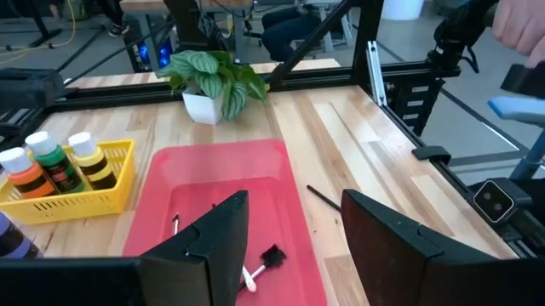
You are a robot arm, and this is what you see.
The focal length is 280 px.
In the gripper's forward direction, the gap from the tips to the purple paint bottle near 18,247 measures thirteen centimetres.
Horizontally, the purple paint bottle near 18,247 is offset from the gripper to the left.
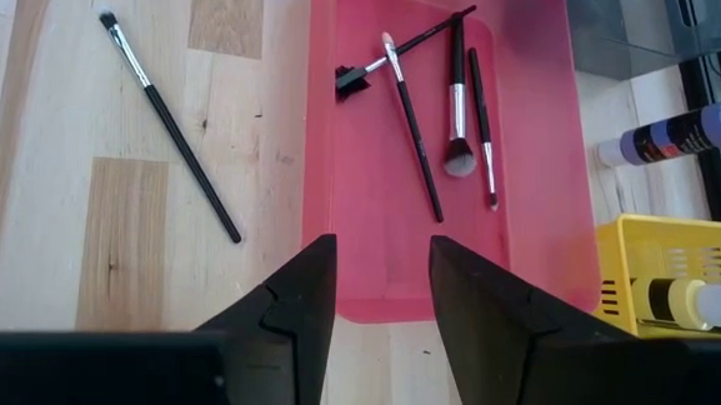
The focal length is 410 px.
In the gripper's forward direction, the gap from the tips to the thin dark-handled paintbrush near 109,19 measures fifteen centimetres.
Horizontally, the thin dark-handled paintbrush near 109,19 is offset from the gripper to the left.
